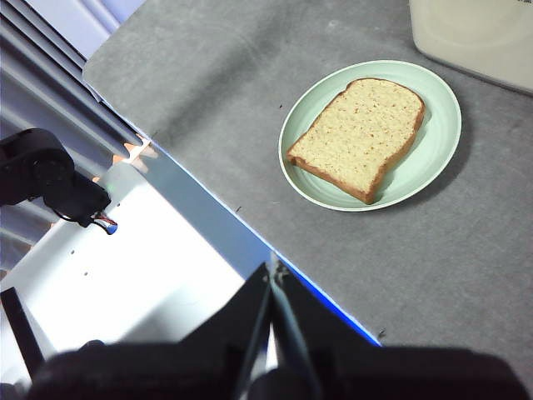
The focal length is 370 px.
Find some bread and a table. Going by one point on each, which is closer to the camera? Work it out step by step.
Bread: pixel (361, 135), depth ≈ 41.9 cm
Table: pixel (207, 92), depth ≈ 58.6 cm
Comparison: 41.9 < 58.6
Closer: bread
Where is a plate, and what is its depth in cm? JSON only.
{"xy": [434, 158], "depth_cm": 39.3}
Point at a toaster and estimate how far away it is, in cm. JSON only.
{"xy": [475, 32], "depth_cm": 36.3}
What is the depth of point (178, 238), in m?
0.486
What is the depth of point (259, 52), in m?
0.581
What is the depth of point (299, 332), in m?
0.085
